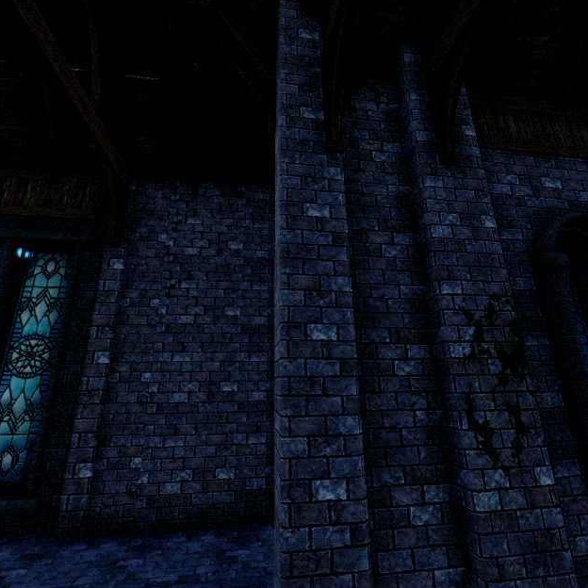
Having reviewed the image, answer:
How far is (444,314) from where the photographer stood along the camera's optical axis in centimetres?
355

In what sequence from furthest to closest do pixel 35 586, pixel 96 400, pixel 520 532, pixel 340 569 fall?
pixel 96 400 > pixel 35 586 > pixel 520 532 > pixel 340 569

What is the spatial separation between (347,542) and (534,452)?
2.21m

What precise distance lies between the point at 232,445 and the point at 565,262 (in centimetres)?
604

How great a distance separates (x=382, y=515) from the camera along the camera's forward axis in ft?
10.1

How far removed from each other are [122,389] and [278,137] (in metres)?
5.28

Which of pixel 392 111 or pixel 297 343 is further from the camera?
pixel 392 111

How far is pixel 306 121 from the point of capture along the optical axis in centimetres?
405

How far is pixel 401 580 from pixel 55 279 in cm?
789

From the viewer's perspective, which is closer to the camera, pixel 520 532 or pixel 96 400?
pixel 520 532

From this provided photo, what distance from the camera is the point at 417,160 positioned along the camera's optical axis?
4.18m

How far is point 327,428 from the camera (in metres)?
2.97

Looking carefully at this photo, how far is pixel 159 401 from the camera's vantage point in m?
5.76

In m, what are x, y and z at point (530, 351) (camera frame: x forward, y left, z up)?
(3.88, -3.02, -0.73)

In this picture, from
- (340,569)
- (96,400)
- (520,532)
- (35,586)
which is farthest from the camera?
(96,400)

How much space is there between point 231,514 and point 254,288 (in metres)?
4.30

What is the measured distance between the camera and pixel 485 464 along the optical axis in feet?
10.2

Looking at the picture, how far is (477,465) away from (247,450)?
4041 mm

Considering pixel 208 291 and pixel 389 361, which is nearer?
pixel 389 361

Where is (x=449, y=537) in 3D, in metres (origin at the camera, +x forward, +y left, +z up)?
(3.11, -1.60, -2.52)

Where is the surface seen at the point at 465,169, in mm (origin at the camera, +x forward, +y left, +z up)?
(4221, -2365, 1731)

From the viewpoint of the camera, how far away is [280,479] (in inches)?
112

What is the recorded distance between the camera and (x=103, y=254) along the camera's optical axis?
662 cm
